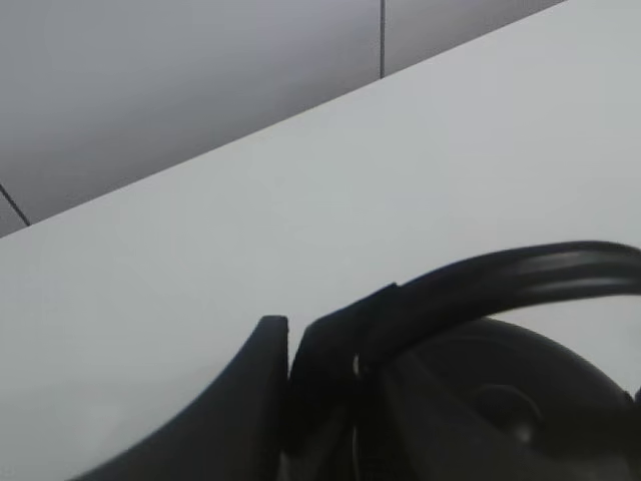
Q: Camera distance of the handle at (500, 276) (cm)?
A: 8.6 cm or so.
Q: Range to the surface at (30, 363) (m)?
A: Close to 0.328 m.
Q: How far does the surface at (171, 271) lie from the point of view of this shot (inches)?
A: It's about 14.4 in away.
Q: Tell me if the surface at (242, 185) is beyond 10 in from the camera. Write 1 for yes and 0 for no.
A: 1
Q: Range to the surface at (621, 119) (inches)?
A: Approximately 16.1 in.
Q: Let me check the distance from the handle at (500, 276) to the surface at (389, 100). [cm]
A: I'd say 40.8 cm.
